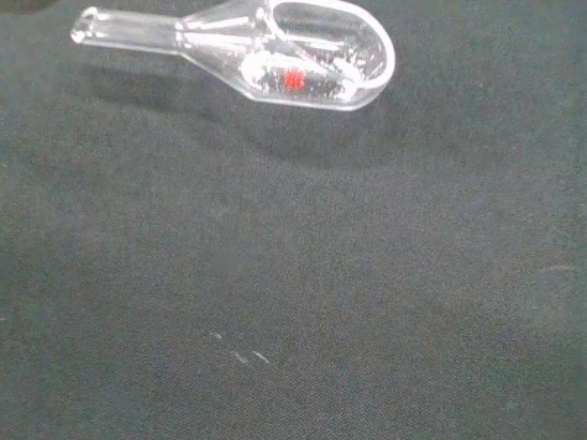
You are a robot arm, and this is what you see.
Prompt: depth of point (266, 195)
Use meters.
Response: Depth: 0.251 m.

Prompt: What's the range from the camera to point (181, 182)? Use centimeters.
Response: Its depth is about 24.9 cm.

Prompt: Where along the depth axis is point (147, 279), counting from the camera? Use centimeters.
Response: That's 23.2 cm.

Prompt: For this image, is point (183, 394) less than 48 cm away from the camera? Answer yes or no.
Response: Yes.

